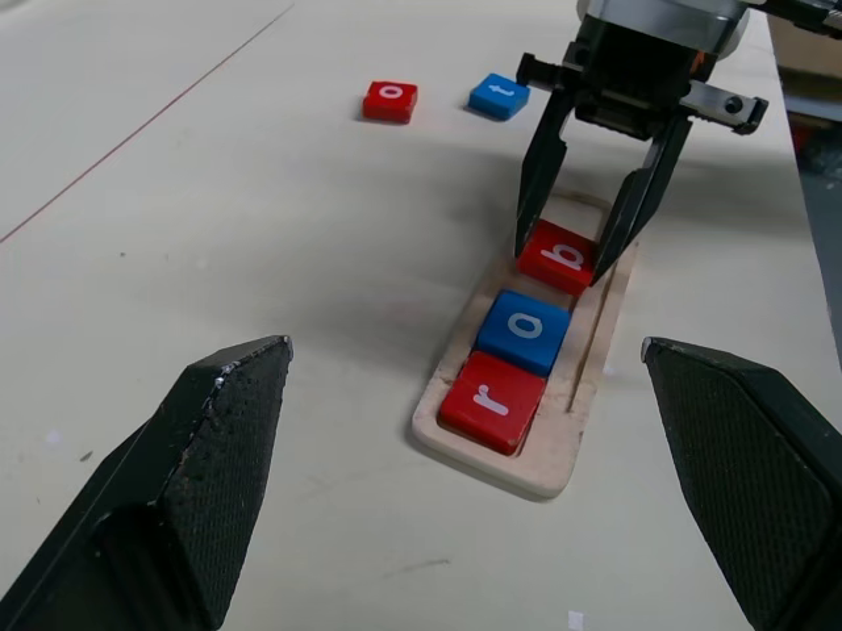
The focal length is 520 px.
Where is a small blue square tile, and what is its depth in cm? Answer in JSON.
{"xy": [524, 329], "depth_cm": 21.8}
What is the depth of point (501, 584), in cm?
16.5
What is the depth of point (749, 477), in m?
0.07
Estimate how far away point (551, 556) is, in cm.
17.1
